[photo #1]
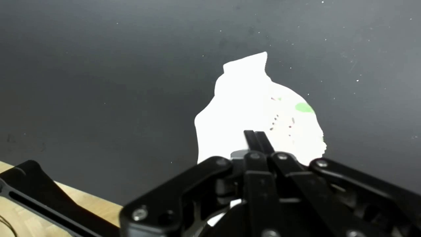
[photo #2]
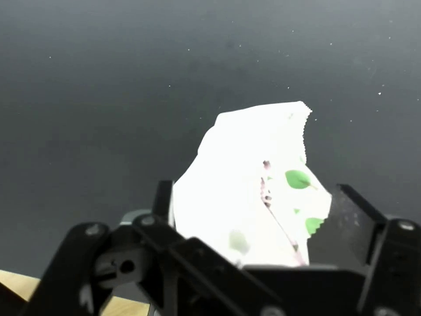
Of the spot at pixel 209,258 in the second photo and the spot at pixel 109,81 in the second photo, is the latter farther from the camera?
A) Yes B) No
A)
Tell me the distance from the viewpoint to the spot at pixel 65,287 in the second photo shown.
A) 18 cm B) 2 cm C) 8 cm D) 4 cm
C)
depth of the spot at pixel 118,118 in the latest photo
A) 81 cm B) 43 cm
B)
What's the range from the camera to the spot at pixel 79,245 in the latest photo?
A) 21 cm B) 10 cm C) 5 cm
B)
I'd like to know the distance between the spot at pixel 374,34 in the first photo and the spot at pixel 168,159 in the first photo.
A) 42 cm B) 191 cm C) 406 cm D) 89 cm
A)
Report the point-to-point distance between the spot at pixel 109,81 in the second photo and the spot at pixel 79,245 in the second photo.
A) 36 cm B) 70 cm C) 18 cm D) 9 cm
A)
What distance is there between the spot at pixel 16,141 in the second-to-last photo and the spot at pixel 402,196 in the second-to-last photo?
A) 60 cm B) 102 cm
A)
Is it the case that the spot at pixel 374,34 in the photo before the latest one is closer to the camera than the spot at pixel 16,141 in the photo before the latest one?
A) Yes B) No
A)
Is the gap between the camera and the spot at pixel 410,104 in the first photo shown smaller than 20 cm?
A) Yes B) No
B)
